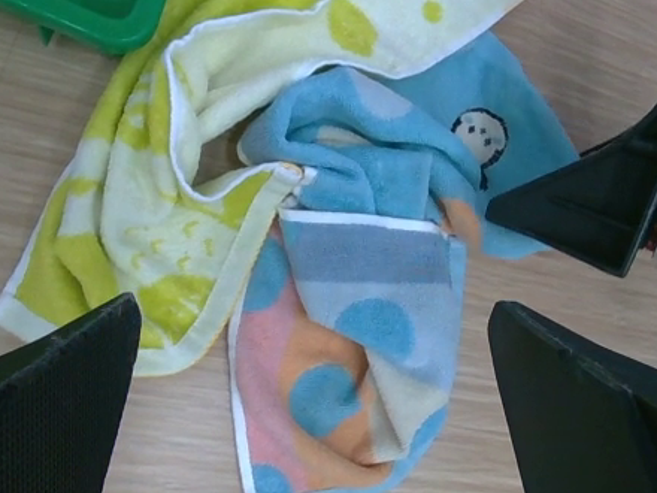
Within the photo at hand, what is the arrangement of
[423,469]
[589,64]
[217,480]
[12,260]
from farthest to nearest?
[589,64] > [423,469] > [217,480] > [12,260]

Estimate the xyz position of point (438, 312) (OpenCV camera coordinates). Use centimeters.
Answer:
(6.3, 3.8, 33.7)

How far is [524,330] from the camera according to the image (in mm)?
126

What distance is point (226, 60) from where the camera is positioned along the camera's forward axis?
319mm

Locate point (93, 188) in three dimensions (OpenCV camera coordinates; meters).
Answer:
(-0.113, -0.028, 0.280)

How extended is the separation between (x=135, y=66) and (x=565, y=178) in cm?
22.8

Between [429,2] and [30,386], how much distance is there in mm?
345

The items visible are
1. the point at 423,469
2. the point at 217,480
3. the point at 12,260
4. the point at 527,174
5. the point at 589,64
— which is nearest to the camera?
the point at 12,260

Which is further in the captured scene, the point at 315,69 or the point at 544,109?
the point at 544,109

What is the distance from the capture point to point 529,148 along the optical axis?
15.24 inches

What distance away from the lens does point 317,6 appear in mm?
334

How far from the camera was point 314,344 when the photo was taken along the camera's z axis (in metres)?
0.341

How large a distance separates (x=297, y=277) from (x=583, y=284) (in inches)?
8.30

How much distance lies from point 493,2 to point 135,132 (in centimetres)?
25.0

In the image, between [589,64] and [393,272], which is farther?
[589,64]

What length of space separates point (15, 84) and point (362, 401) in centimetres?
25.5

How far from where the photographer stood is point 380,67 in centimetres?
35.7

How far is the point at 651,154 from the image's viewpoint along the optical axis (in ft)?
0.892

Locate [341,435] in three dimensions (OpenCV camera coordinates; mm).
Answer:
(7, 111, 344)

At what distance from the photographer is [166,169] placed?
0.915 feet

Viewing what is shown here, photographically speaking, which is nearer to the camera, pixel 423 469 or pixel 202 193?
pixel 202 193

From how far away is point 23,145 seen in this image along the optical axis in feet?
0.976

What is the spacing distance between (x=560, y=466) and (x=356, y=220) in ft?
0.737
